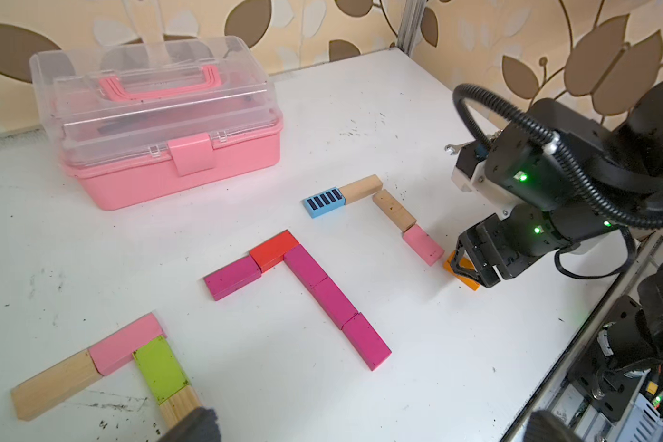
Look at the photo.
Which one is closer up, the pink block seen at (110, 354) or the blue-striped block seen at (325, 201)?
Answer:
The pink block.
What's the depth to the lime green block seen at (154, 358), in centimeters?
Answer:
31.9 cm.
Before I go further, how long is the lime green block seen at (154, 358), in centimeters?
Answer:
5.7 cm.
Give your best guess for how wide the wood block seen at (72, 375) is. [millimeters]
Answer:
34 mm.
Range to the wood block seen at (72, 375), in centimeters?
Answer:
29.9 cm.
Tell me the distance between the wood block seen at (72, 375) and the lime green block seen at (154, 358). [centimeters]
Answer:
6.8 cm.
